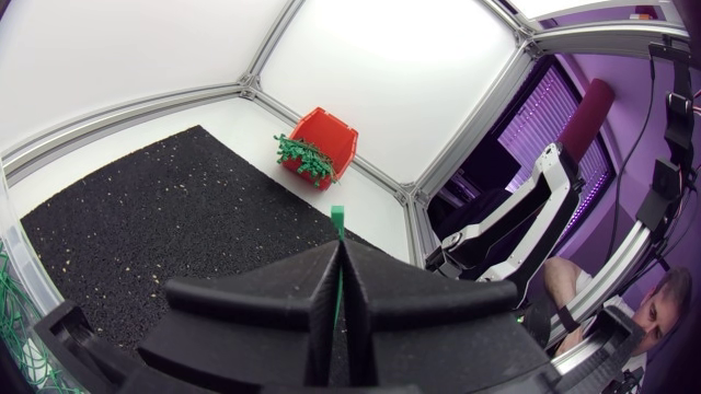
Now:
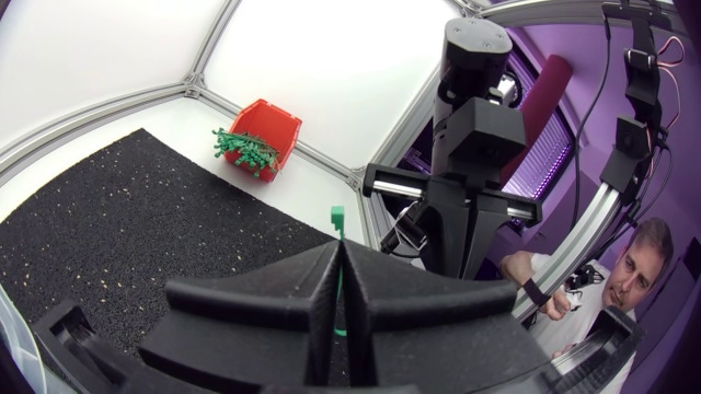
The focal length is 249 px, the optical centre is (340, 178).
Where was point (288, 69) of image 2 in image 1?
[346, 80]
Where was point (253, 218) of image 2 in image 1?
[309, 225]
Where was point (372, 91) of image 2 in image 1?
[427, 108]
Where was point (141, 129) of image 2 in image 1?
[198, 126]
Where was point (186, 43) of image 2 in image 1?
[245, 44]
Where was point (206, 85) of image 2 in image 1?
[262, 88]
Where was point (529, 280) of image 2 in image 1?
[565, 306]
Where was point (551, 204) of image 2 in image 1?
[584, 232]
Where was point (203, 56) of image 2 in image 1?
[260, 58]
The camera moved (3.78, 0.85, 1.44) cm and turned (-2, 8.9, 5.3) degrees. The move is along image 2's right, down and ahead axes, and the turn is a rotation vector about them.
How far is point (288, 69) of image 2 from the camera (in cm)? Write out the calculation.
Same point in image 1: (346, 80)
Lens distortion: too large to triangulate
Depth by eye ≈ 73.4 cm
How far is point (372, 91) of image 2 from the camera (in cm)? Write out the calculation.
Same point in image 1: (427, 108)
Lens distortion: small
With the camera's turn undone = (427, 108) rotated by (2, -8.9, -5.3) degrees = (379, 96)
Shift in x = 379 - 372 = 7 px, too small to triangulate
Depth by eye ≈ 77.7 cm
